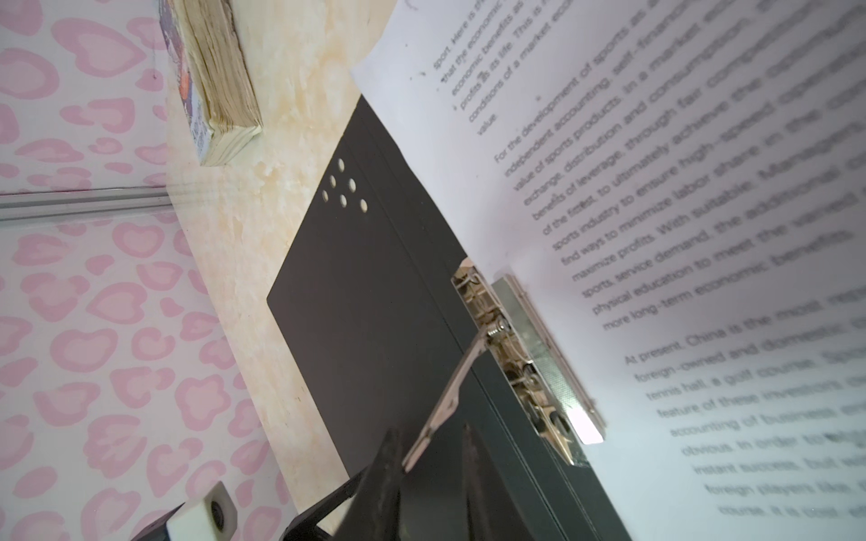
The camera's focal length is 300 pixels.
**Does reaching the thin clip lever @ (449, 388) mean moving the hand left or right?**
right

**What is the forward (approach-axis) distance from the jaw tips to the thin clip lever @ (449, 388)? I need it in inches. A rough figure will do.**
2 inches

